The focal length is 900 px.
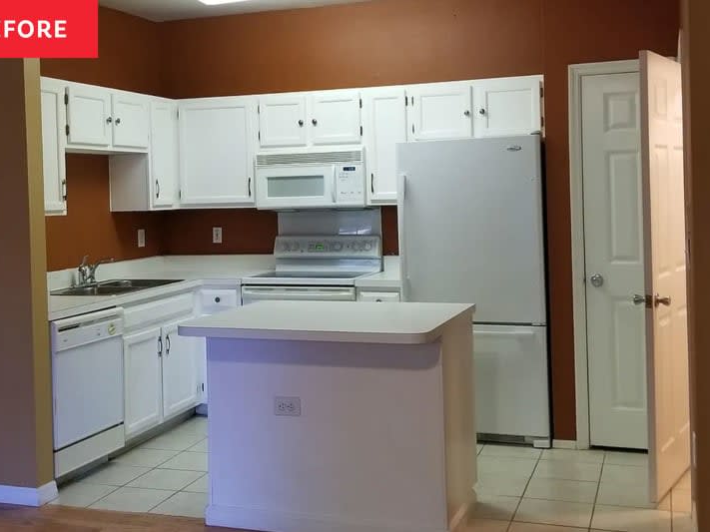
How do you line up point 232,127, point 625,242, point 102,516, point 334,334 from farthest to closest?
point 232,127
point 625,242
point 102,516
point 334,334

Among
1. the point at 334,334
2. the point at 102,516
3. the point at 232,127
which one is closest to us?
the point at 334,334

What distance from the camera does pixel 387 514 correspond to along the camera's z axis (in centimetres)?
343

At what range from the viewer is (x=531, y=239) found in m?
4.72

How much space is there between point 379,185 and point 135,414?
1926 mm

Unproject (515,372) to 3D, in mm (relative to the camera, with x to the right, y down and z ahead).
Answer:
(851, 566, 4793)

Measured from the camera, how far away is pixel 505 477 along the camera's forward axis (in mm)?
4318

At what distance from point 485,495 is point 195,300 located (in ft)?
7.56

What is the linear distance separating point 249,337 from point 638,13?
268cm

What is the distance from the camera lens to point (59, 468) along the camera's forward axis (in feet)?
13.7

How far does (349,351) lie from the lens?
3432 mm

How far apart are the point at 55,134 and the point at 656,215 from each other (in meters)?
2.96

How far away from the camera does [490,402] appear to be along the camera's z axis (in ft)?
15.8

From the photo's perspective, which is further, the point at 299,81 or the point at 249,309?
the point at 299,81

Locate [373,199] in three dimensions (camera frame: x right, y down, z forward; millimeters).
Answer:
(113, -400, 5393)

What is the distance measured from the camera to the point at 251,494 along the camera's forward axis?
362 centimetres

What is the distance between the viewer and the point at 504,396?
4.81 metres

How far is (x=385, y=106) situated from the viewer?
5309 mm

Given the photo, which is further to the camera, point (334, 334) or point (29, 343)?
point (29, 343)

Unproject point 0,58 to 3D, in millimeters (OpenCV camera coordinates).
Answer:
(-1583, -928, 4005)

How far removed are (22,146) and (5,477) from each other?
4.96 feet

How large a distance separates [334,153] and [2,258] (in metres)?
2.12

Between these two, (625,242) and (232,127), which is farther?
(232,127)
